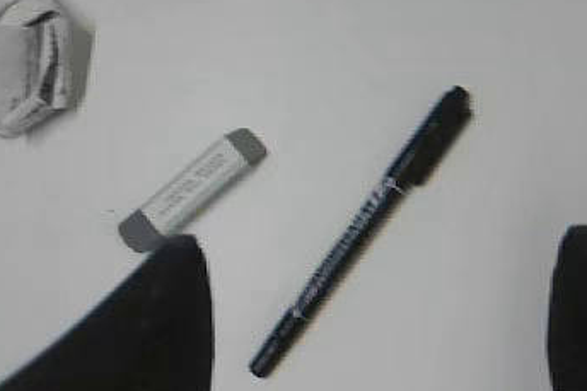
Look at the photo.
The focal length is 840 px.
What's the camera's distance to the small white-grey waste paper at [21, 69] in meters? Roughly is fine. 0.34 metres
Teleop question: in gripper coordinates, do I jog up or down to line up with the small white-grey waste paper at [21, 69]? down
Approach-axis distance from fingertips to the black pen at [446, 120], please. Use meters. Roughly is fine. 0.20 metres
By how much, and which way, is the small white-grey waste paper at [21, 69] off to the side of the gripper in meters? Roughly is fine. 0.14 metres left
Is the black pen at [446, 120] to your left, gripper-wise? nope
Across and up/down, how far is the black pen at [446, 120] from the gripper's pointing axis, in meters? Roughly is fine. 0.03 metres right, then 0.06 metres down
